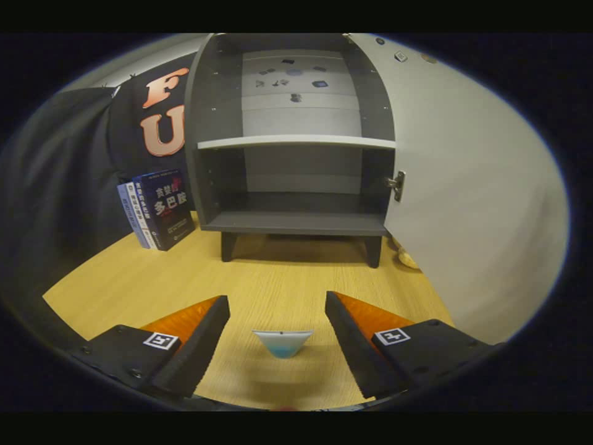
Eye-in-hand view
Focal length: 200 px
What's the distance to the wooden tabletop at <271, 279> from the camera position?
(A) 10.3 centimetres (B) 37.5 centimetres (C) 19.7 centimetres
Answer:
(B)
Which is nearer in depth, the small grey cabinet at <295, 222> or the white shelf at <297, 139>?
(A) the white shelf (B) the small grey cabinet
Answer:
(A)
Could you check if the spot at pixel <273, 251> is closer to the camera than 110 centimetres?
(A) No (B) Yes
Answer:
(B)
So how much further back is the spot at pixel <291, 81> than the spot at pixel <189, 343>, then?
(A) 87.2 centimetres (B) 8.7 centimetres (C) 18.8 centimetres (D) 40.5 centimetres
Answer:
(D)
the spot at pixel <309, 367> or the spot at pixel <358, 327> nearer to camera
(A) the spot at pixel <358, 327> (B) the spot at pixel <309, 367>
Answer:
(A)
